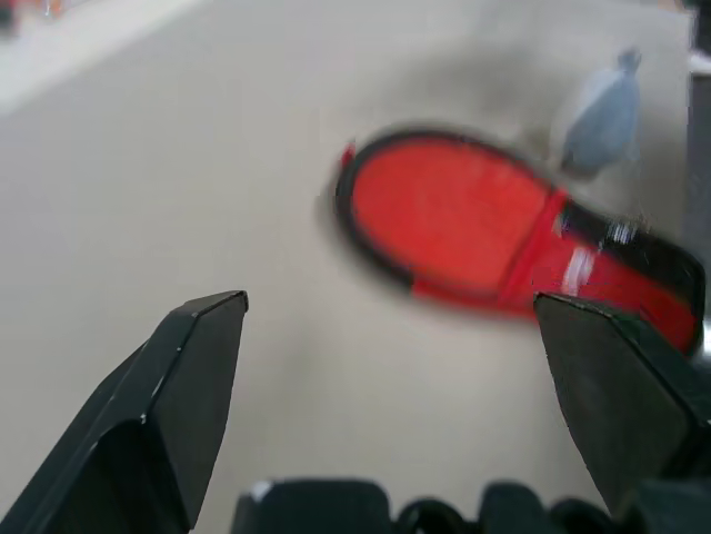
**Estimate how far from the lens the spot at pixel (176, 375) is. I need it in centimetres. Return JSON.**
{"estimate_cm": 6.4}

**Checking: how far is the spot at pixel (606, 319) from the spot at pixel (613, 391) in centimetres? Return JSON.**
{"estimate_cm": 1.2}

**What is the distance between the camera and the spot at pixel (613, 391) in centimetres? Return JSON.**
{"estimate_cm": 7.3}

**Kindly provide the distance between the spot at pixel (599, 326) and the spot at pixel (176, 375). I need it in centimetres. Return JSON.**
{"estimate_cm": 7.2}

